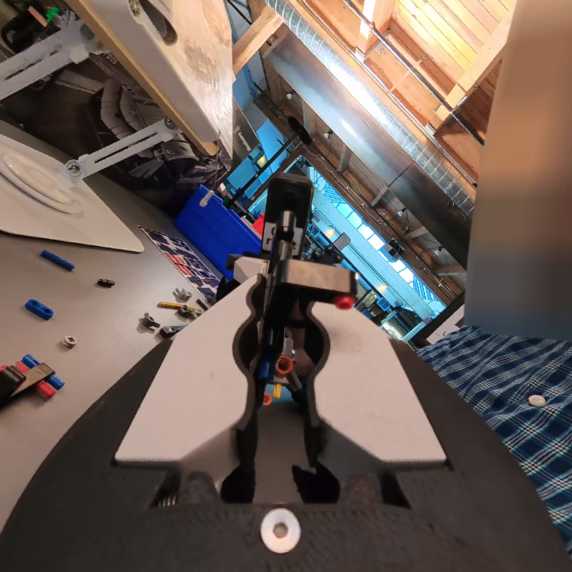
shallower of the point at (54, 214) and the point at (76, 299): the point at (76, 299)
closer: the point at (1, 135) or the point at (241, 303): the point at (241, 303)
depth excess of the point at (387, 28) over the point at (34, 336): 3.744 m
camera-to-point at (249, 307) distance: 0.107 m
estimated 3D distance, the point at (76, 299) to the point at (54, 214): 0.119 m
